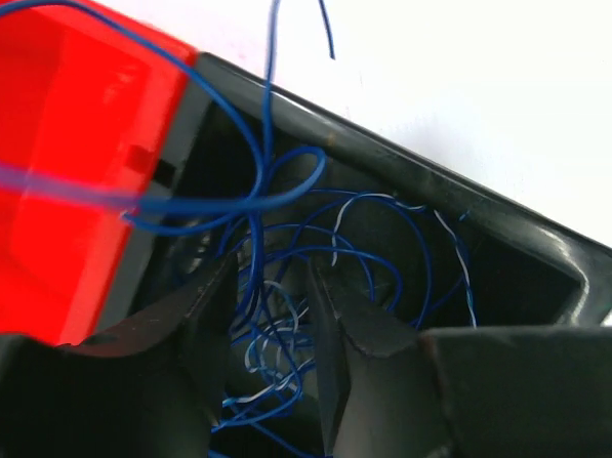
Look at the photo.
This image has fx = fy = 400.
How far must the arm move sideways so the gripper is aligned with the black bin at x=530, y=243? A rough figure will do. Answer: right: 6 centimetres
